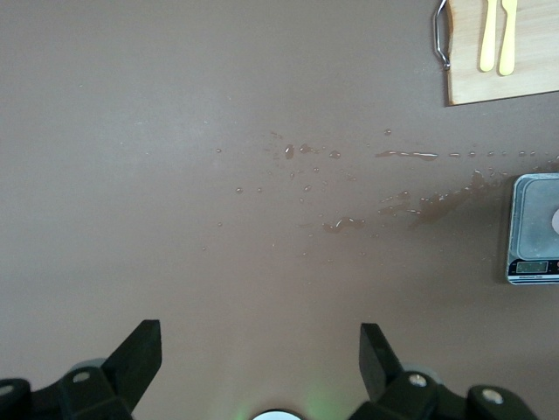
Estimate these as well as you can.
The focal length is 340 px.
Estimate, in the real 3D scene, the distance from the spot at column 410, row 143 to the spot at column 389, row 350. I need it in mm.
about 533 millimetres

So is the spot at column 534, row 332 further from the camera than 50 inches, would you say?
no

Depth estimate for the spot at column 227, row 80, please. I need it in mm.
about 582 millimetres

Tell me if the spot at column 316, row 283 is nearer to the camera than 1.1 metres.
yes

